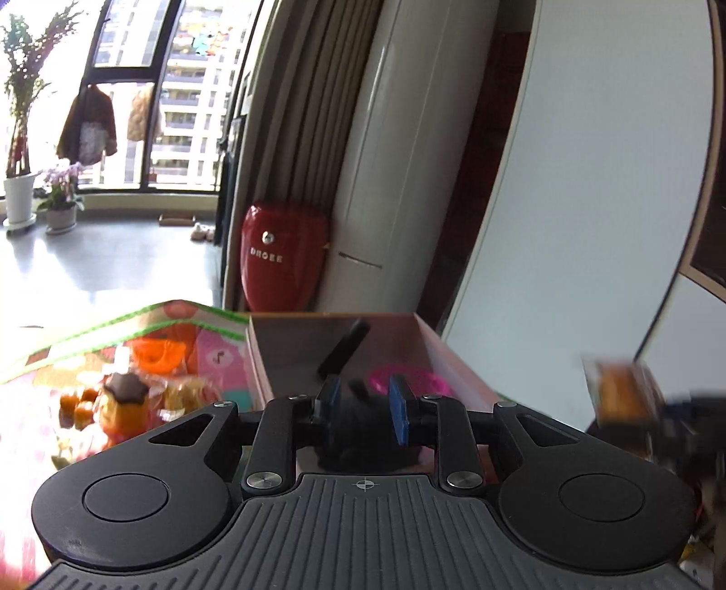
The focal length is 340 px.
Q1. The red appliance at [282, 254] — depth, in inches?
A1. 35.1 in

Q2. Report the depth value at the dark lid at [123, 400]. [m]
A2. 0.196 m

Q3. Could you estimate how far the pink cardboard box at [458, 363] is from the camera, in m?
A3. 0.326 m

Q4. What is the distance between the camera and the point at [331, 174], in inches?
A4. 40.5 in

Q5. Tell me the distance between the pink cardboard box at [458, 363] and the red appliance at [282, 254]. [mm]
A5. 672 mm

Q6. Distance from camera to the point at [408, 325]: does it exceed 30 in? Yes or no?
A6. no

